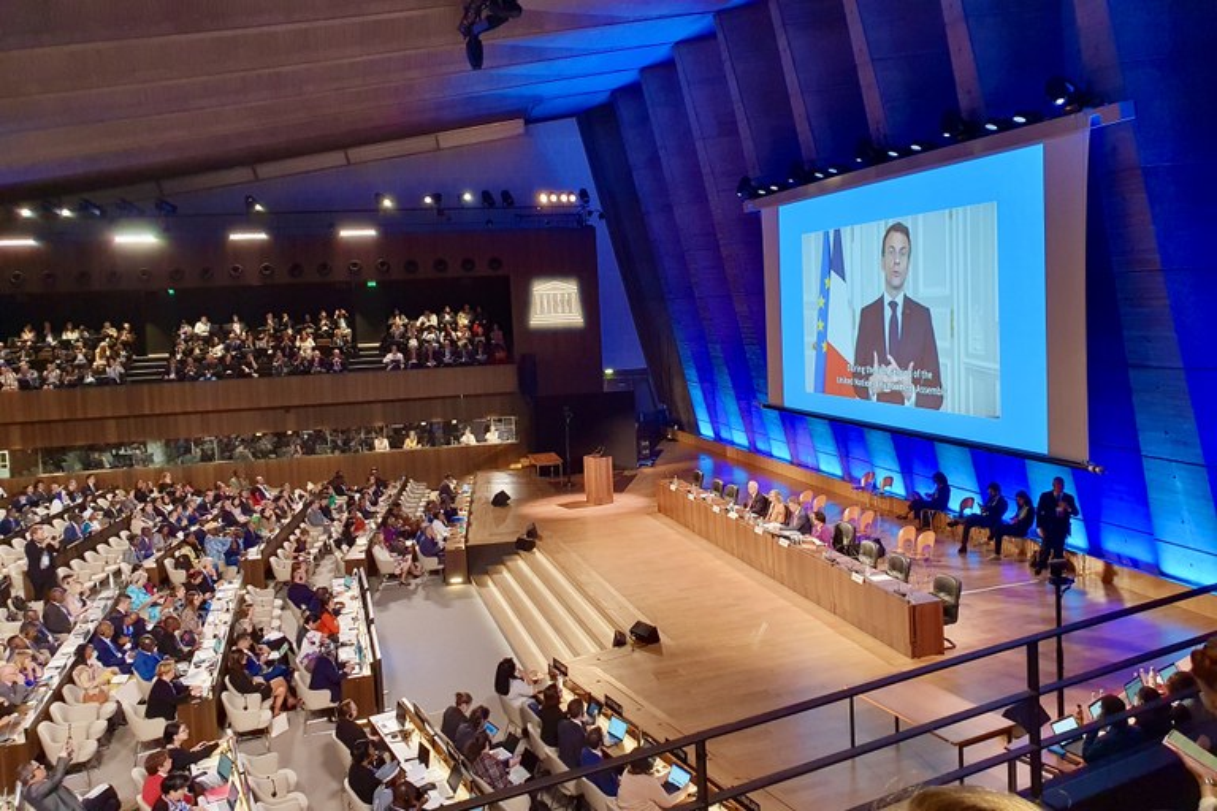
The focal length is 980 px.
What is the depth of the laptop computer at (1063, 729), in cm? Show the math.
Endpoints: (1065, 717), (1065, 754)
Physical span ≈ 20.5 cm
Apparent span = 754 - 717 = 37 px
Distance from the camera = focal length × physical span / apparent span = 980 × 20.5 / 37 = 543.0 cm
